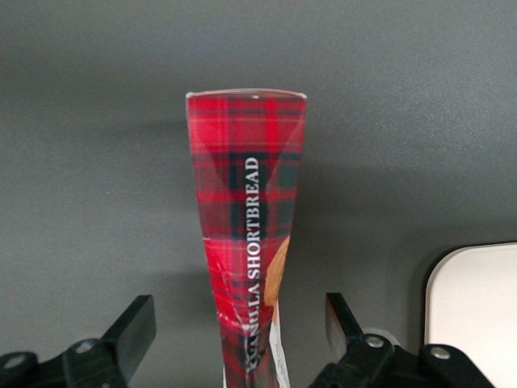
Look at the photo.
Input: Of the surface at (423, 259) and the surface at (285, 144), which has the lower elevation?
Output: the surface at (423, 259)
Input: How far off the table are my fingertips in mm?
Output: 57mm
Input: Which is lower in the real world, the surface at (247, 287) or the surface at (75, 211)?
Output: the surface at (75, 211)
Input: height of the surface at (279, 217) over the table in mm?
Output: 111mm
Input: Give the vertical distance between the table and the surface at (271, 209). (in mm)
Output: 113mm
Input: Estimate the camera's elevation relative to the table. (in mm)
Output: 213mm
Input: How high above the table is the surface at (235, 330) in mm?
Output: 111mm
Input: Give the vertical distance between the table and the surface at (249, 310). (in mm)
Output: 113mm
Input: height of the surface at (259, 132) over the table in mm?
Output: 117mm
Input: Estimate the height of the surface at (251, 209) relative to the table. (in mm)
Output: 115mm
